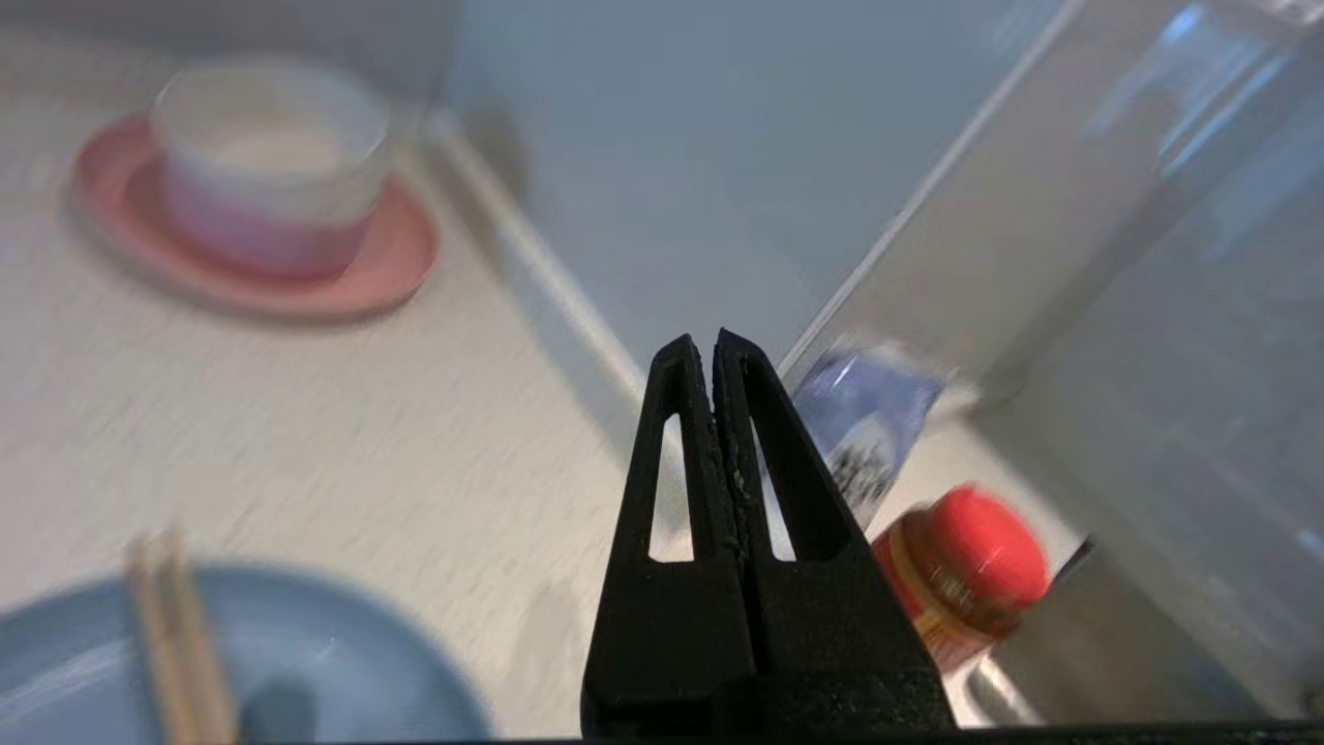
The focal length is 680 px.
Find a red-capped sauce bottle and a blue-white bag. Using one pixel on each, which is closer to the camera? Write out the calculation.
Red-capped sauce bottle: at (962, 569), depth ≈ 36.8 cm
Blue-white bag: at (859, 423), depth ≈ 40.5 cm
Depths: 36.8 < 40.5
Answer: red-capped sauce bottle
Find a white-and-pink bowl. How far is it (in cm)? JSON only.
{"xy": [269, 155], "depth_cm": 40.3}
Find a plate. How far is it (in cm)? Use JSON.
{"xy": [361, 643], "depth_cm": 28.3}
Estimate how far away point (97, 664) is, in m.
0.24
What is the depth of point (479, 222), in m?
0.54
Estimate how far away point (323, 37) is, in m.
0.52
